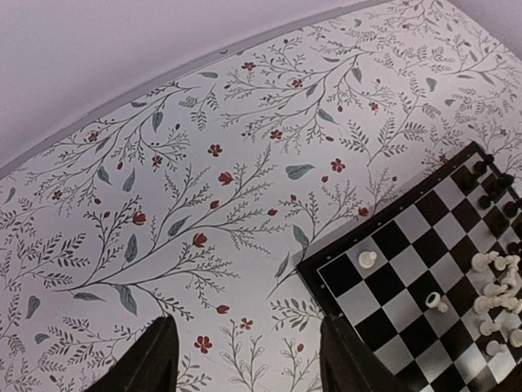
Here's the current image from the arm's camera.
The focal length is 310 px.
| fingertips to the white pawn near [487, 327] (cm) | 28.5 |
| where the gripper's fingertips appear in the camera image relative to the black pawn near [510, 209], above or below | below |
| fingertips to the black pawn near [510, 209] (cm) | 35.6 |
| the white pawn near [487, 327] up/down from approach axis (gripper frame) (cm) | 14.3 down |
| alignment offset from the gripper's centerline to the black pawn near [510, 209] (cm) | 30.5 right, then 6.9 down |
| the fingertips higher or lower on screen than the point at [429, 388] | higher |
